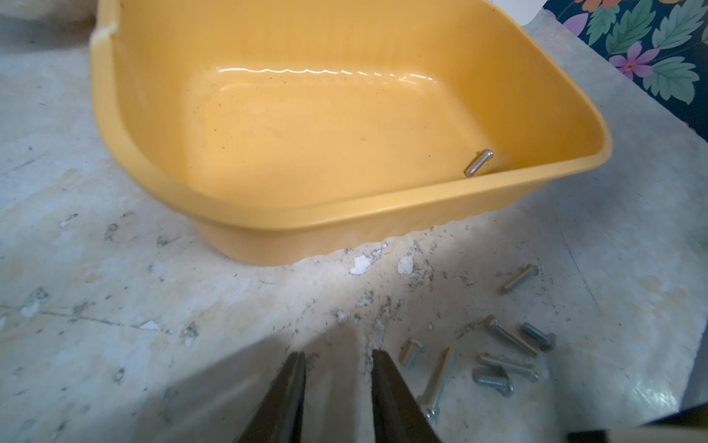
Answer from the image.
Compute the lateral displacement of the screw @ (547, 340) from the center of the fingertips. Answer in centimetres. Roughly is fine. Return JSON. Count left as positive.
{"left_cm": -12}
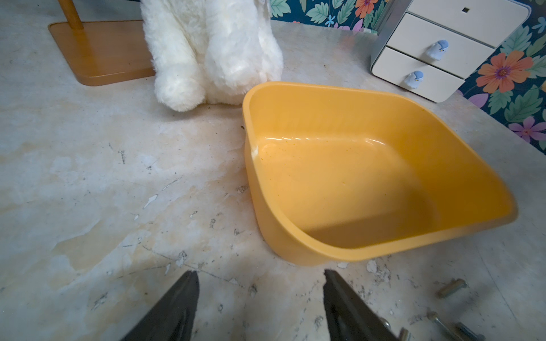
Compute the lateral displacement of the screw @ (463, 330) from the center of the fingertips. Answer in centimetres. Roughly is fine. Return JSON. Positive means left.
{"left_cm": -17}
